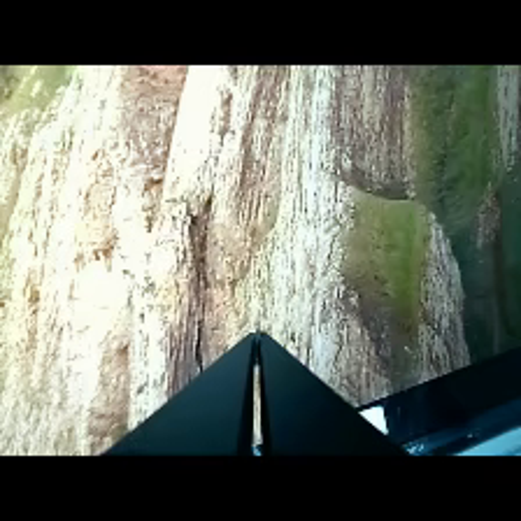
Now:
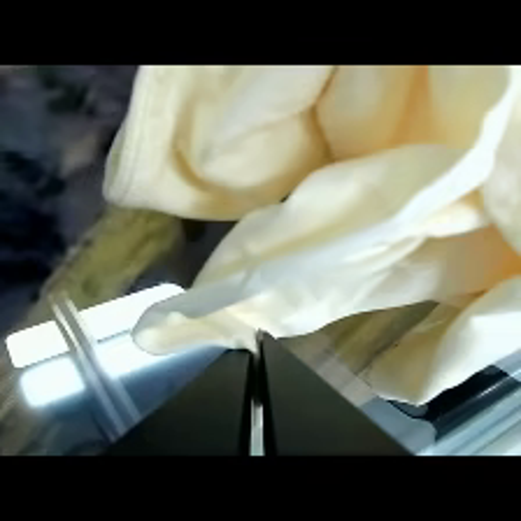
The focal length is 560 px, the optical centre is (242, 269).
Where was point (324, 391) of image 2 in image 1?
on the gripper
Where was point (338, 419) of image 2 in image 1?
on the gripper
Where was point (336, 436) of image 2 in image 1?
on the gripper
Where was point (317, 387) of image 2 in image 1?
on the gripper
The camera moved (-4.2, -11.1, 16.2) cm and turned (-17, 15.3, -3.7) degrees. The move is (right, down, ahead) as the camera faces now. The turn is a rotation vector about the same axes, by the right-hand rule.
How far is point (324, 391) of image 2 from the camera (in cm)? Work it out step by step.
Match in image 1: it moves with the camera, so can't triangulate
Depth: about 13.0 cm
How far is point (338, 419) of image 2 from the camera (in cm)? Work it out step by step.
Match in image 1: it moves with the camera, so can't triangulate
Depth: about 11.7 cm
